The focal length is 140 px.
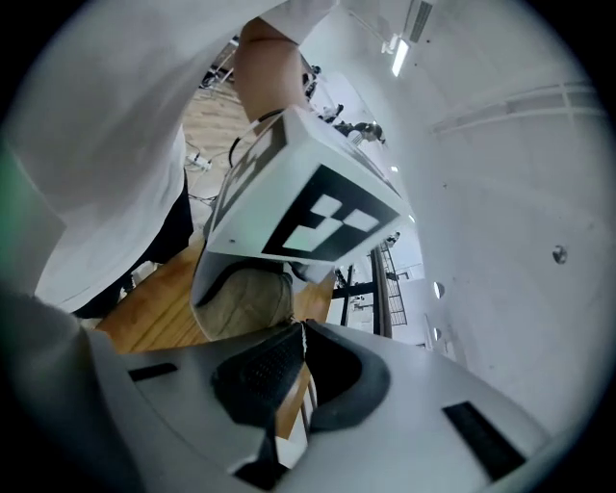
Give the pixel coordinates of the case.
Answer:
(244,300)

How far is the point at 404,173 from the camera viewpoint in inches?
126.28

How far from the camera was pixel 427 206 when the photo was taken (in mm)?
3233

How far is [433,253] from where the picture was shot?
147.25 inches

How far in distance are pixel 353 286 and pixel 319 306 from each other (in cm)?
31.6

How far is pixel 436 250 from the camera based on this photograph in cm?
361.5

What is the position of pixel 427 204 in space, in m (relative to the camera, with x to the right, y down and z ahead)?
(3.278, -1.243, 3.203)

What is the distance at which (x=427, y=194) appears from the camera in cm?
306.8

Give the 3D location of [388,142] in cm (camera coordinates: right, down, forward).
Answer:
(211.9, -283.3, 300.1)

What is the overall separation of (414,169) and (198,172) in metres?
4.435

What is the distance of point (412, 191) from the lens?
3.323 meters

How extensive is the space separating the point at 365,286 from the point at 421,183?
3.963 meters

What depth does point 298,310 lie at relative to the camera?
0.541 m

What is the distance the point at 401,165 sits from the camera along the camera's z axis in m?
3.119
